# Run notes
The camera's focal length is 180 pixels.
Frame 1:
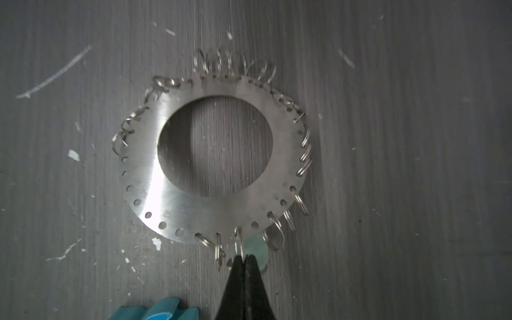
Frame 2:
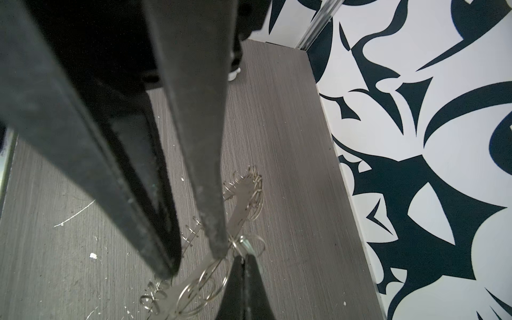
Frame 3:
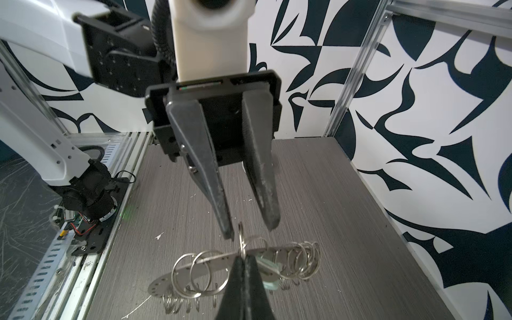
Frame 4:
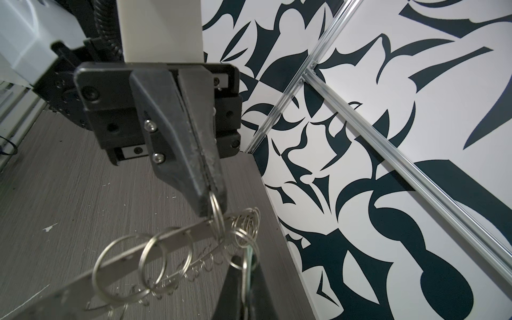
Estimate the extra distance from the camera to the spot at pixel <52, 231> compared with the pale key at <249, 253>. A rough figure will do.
by 26 cm
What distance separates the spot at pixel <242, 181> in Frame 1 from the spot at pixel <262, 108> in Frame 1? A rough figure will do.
Close to 7 cm.
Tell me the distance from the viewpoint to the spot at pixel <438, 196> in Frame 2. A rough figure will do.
Its depth is about 37 cm.
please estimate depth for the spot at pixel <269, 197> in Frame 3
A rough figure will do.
10 cm from the camera.
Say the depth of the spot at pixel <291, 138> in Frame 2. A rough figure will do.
The depth is 51 cm.
